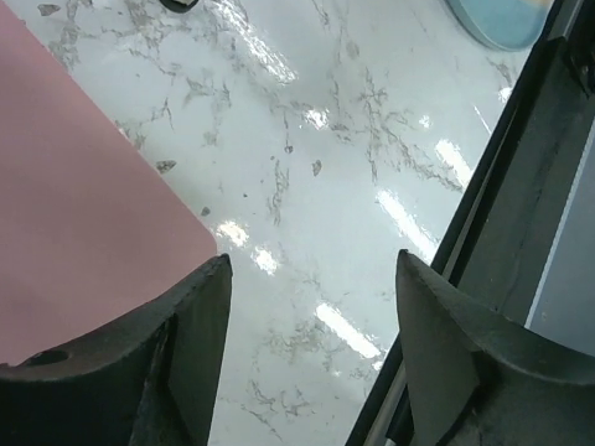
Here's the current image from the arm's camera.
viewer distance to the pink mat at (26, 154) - 214 millimetres
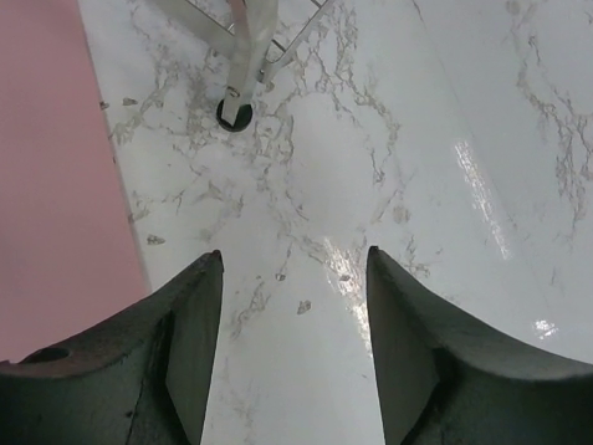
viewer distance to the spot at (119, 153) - 306 millimetres
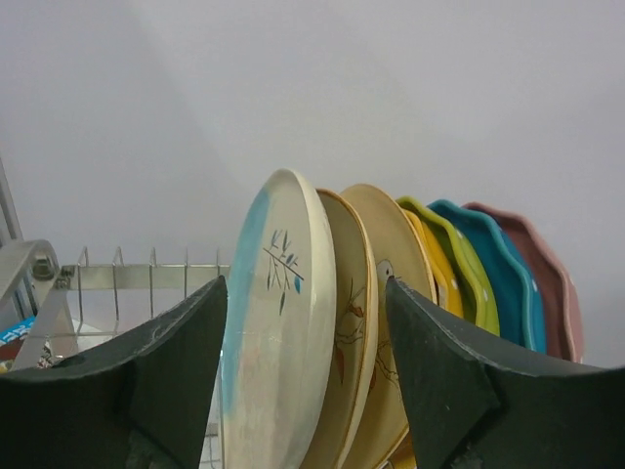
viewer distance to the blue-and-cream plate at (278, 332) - 223 millimetres
